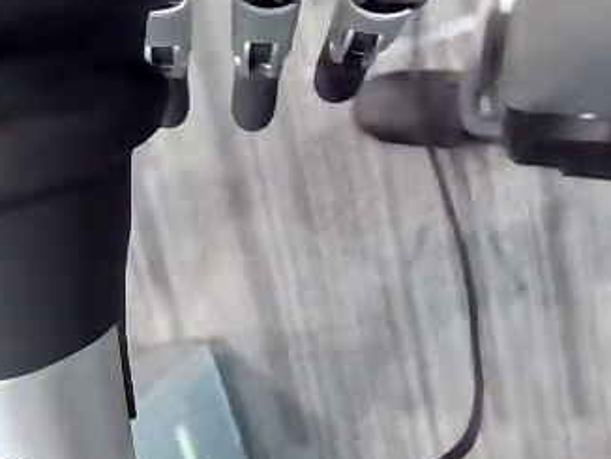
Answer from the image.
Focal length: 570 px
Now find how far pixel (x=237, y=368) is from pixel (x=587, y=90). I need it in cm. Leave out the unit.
51.5

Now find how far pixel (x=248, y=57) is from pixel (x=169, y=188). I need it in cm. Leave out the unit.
48.4

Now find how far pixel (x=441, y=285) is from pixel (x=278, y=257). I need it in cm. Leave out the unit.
16.6

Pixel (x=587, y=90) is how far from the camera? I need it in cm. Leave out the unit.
21.6

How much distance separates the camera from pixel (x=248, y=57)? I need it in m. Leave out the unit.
0.164

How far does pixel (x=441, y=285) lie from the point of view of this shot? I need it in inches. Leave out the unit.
24.1

